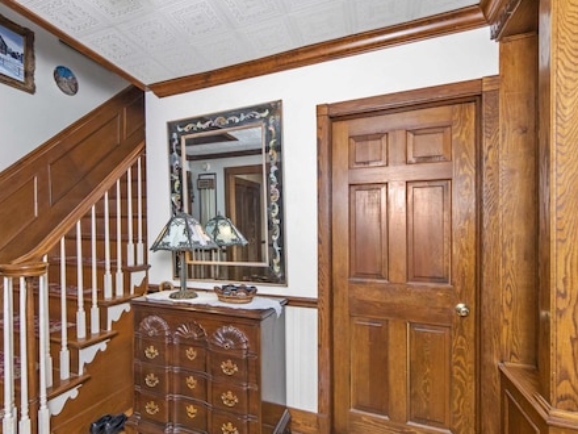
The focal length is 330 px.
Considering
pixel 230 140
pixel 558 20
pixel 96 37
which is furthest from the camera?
pixel 230 140

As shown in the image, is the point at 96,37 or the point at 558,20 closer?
the point at 558,20

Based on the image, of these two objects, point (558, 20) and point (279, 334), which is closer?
point (558, 20)

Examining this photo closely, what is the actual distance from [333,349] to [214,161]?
1.49 metres

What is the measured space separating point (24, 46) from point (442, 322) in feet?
12.9

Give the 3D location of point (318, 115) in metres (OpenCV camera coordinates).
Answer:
(0.16, -0.63, 2.16)

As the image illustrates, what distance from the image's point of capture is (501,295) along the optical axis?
1848mm

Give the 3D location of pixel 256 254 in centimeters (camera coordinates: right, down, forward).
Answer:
(-24, 26, 225)

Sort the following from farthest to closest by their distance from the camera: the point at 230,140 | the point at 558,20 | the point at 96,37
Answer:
1. the point at 230,140
2. the point at 96,37
3. the point at 558,20

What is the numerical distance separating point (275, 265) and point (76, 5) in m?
1.81

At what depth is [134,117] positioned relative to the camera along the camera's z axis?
13.1 ft

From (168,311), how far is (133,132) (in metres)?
2.94

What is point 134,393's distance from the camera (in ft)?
6.27

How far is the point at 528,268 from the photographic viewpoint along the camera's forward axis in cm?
182

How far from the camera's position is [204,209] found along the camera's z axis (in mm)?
2361

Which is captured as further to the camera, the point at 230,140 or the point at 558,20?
the point at 230,140

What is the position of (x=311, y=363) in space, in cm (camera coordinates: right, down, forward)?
(13, 93, 212)

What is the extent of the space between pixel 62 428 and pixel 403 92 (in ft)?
9.07

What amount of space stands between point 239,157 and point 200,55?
0.69 meters

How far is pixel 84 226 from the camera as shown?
9.99 feet

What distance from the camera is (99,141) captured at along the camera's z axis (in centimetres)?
349

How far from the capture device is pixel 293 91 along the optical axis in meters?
2.23

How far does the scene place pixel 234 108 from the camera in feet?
7.68
